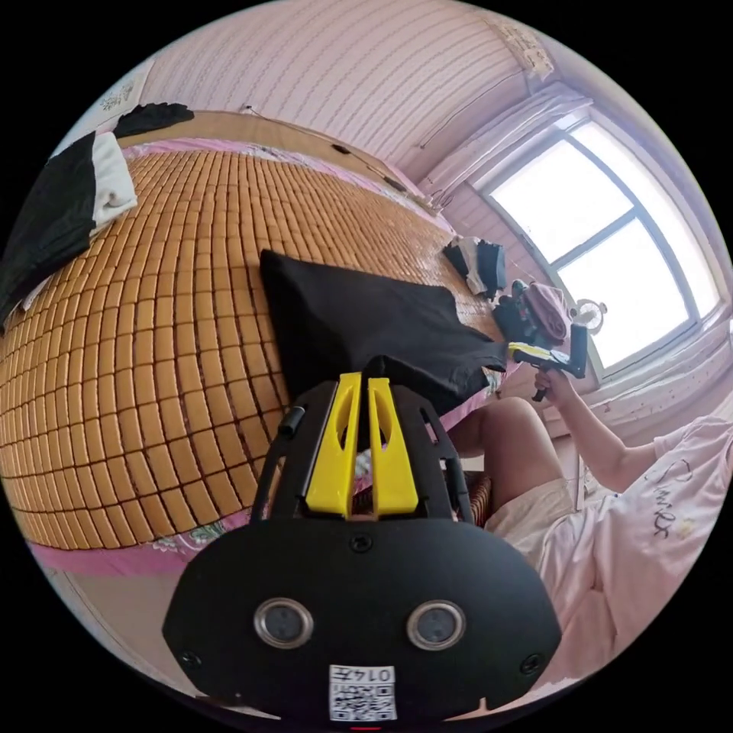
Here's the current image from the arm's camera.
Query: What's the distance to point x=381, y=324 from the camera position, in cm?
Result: 39.7
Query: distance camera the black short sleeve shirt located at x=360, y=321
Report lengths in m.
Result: 0.365
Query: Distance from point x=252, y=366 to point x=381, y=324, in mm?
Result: 245
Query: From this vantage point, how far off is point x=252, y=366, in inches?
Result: 9.2
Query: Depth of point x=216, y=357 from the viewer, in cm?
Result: 21.0
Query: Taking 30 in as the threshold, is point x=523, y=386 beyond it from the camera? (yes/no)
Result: yes
